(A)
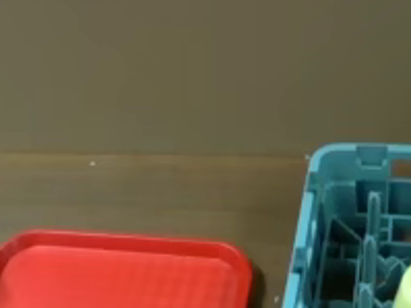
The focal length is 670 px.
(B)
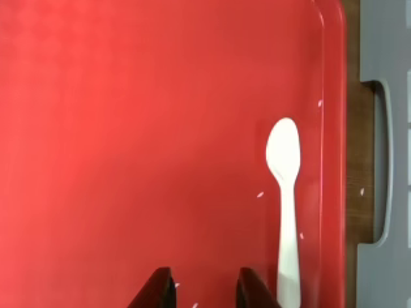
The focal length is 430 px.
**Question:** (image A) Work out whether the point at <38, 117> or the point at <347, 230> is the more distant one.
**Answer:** the point at <38, 117>

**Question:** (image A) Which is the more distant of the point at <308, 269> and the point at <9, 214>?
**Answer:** the point at <9, 214>

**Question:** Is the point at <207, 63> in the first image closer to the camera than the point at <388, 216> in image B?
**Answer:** nope

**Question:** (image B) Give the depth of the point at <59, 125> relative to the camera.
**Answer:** 29.2 centimetres

